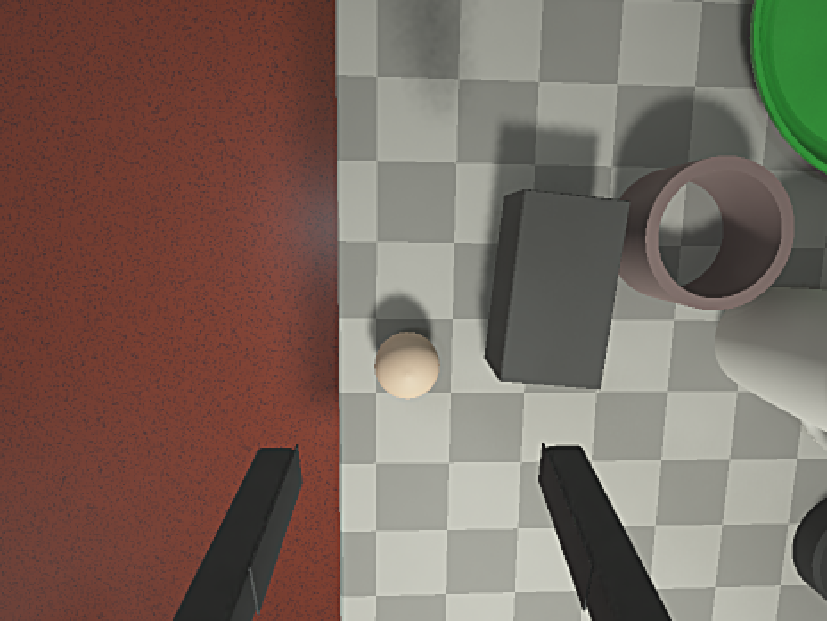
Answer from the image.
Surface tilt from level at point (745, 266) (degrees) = 90
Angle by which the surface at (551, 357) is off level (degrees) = 0
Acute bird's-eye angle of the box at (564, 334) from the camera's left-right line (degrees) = 84
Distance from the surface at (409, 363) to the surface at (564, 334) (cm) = 9.5
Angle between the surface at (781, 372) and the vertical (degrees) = 2
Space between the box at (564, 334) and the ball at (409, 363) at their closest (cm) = 3.4
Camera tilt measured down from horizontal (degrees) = 79
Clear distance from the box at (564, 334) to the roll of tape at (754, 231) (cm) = 1.3
